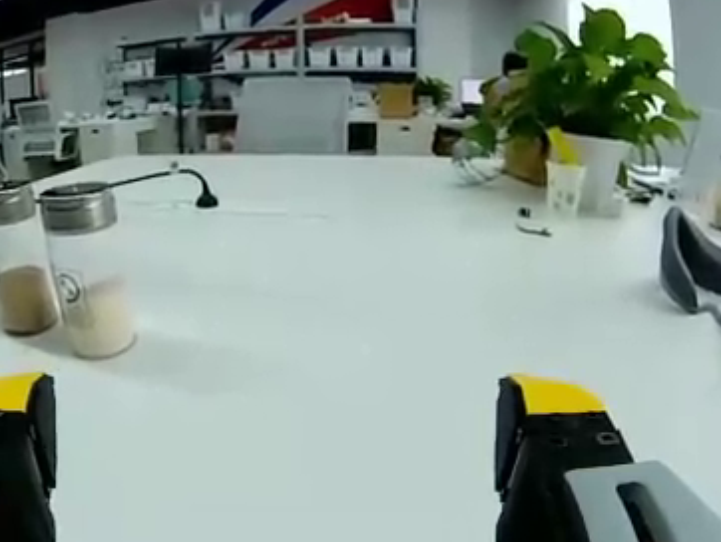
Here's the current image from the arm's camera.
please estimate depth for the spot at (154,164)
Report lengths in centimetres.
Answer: It's about 102.5 cm away.
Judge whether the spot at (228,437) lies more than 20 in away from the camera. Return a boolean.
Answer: False
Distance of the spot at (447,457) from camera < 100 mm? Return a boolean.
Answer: False
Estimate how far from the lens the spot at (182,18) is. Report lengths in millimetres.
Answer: Somewhere near 4359 mm.
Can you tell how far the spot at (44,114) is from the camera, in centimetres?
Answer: Estimated at 285.6 cm.
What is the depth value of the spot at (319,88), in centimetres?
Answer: Maybe 149.0 cm.
